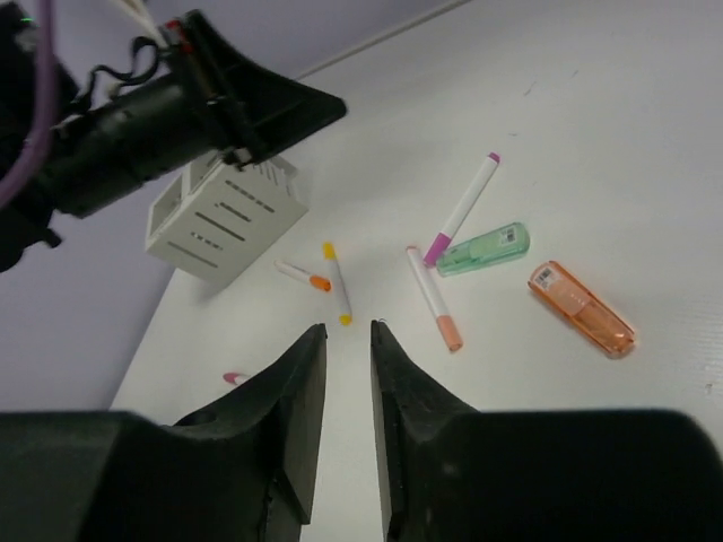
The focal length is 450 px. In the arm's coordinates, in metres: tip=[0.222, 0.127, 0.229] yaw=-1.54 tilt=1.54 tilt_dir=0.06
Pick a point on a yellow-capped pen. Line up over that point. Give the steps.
Yellow-capped pen: pixel (334, 271)
Where the gripper would land: (574, 459)
Error right in the picture ≈ -0.196 m
Error up in the picture ≈ 0.235 m
Picture right, in the arm's axes = (cos(yaw), sin(yaw)) = (cos(-1.54), sin(-1.54)) = (0.031, -1.000)
Picture up, in the arm's axes = (-sin(yaw), cos(yaw)) = (1.000, 0.031)
Move = error right × picture right + error up × picture up = -0.196 × (0.031, -1.000) + 0.235 × (1.000, 0.031) = (0.229, 0.203) m
New position = tip + move = (0.222, 0.127) + (0.229, 0.203) = (0.451, 0.330) m
Distance to move = √(0.229² + 0.203²) = 0.306 m
Lined up before the move (within 0.02 m)? 0.306 ≥ 0.02, so no
